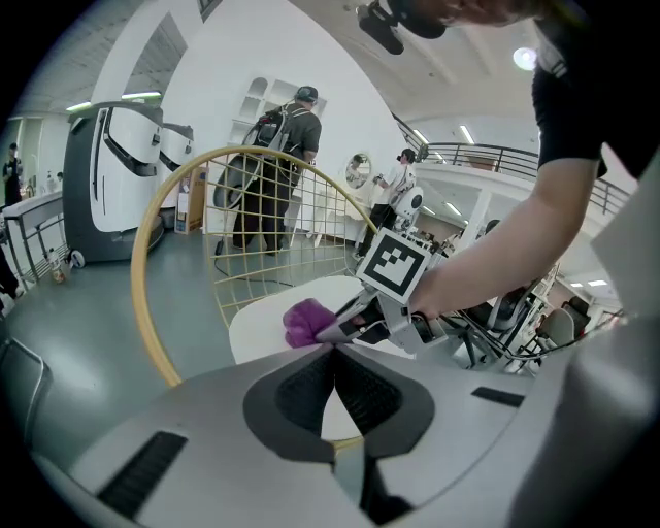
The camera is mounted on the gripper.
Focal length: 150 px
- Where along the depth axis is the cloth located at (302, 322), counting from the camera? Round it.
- 9 in
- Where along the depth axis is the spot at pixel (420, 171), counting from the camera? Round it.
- 153 in
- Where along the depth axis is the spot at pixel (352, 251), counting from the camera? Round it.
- 104 in
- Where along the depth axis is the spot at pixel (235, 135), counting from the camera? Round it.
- 50 in
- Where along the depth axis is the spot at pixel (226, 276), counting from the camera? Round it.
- 38 in
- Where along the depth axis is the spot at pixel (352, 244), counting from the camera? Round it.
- 113 in
